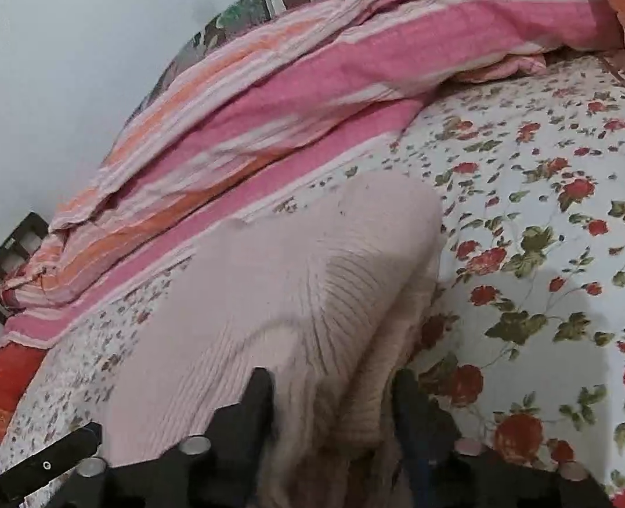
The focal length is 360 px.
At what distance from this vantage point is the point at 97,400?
1.125 ft

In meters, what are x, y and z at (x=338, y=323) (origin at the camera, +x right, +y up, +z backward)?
(0.009, -0.023, -0.117)

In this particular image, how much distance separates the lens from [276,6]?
0.472 meters

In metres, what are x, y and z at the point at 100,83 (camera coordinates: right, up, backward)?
(-0.579, 0.476, -0.773)

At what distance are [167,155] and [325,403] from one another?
20.21 inches

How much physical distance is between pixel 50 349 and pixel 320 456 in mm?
952

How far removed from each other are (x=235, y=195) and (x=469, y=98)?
0.345 metres

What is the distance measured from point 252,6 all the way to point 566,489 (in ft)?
2.199

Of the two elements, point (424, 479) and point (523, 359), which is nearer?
point (424, 479)

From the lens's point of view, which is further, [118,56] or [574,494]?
[118,56]

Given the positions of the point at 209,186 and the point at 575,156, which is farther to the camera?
the point at 209,186

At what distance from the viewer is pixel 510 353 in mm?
127

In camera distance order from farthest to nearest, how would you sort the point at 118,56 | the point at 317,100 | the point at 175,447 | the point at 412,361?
the point at 118,56 → the point at 317,100 → the point at 412,361 → the point at 175,447

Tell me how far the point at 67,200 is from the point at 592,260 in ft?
4.664

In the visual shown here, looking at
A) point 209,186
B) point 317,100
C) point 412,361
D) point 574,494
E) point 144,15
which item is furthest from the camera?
point 144,15

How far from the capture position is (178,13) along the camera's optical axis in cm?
63.4

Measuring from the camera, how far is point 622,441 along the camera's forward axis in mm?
73

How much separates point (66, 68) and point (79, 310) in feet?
2.222

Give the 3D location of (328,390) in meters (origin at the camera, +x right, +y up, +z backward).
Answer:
(0.005, -0.042, -0.105)

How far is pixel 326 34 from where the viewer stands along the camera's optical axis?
1.270ft

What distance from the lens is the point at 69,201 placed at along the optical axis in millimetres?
693

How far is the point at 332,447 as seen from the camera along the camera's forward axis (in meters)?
0.105

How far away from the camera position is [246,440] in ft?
0.255
